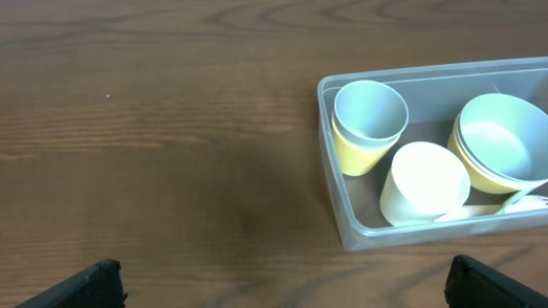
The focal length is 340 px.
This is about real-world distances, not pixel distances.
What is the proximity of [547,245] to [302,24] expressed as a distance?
1.510 feet

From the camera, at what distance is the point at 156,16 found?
0.59 m

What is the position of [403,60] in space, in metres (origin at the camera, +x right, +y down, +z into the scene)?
(0.204, -0.147, 0.531)

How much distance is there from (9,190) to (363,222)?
0.43 meters

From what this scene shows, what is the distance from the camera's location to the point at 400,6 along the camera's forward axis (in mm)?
597

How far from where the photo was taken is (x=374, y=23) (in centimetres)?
57.4

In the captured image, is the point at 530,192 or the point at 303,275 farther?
the point at 530,192

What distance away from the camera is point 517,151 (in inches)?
16.18

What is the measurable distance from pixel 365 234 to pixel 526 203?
0.799 ft

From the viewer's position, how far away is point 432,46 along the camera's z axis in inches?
21.50

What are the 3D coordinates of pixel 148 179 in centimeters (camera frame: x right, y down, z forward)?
(-15.7, 3.2, 42.6)

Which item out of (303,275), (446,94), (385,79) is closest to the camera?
(303,275)

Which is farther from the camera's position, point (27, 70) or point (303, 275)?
point (27, 70)

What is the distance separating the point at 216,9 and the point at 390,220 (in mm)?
453

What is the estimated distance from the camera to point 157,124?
47.0cm

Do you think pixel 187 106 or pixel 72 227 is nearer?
pixel 72 227

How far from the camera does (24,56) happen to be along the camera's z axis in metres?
0.54

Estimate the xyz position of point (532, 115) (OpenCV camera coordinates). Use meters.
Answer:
(0.308, -0.046, 0.397)

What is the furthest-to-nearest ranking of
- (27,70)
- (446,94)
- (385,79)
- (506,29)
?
(506,29) > (27,70) > (446,94) > (385,79)

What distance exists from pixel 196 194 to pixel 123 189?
91 millimetres

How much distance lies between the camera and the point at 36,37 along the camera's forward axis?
22.07 inches

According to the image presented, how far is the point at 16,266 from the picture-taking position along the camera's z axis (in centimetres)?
37.1

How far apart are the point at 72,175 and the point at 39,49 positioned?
0.26 m
